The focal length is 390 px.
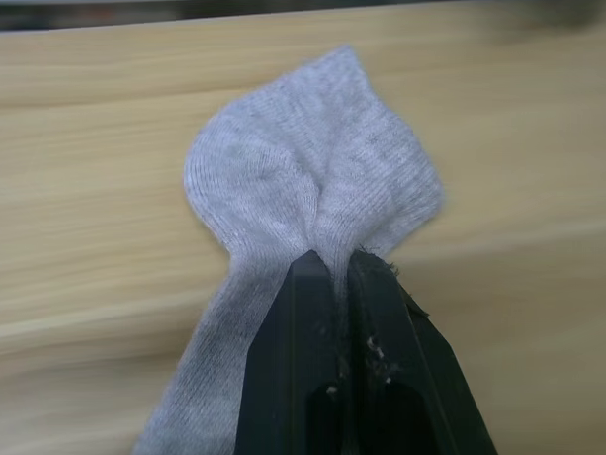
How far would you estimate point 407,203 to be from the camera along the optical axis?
0.105 meters

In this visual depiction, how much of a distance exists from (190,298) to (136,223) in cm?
2.6

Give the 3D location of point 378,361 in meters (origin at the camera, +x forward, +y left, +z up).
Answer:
(0.063, -0.012, -0.022)

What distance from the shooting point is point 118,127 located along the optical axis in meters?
0.115

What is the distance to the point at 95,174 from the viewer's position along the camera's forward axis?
0.355 ft

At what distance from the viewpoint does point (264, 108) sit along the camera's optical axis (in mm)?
113

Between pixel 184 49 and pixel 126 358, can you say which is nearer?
pixel 126 358

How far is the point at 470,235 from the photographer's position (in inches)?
4.54

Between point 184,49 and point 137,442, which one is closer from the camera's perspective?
point 137,442

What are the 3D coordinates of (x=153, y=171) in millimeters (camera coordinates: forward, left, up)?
(111, 43, 16)

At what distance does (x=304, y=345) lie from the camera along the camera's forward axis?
6.4cm

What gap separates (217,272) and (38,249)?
46 millimetres

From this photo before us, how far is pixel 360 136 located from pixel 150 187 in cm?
6.0

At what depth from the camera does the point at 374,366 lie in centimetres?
6.3

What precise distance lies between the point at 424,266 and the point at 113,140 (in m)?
0.098

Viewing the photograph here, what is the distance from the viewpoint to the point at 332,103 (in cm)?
10.8

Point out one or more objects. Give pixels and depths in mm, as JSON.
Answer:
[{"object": "light grey sock", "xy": [312, 189], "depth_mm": 101}]
